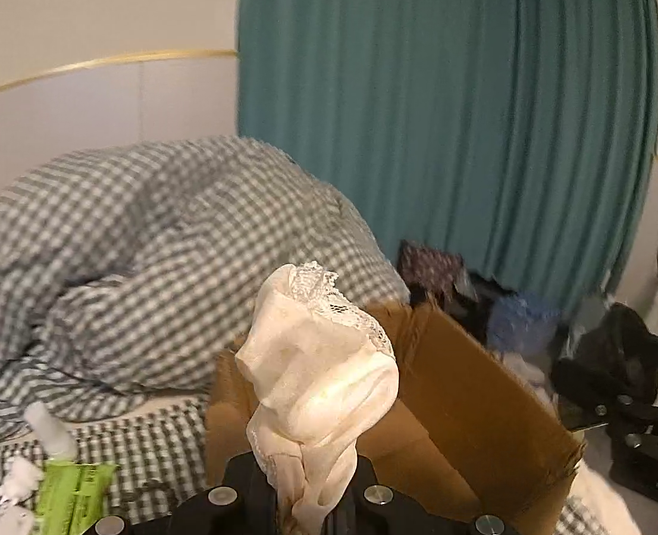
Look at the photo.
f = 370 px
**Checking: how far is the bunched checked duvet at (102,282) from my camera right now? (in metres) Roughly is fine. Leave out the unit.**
0.39

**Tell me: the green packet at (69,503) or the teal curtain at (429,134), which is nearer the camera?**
green packet

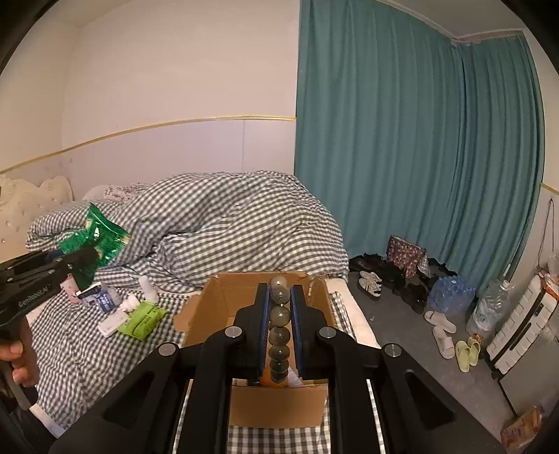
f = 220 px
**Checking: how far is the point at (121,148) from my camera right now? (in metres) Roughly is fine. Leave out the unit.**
1.18

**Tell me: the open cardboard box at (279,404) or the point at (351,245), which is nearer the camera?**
open cardboard box at (279,404)

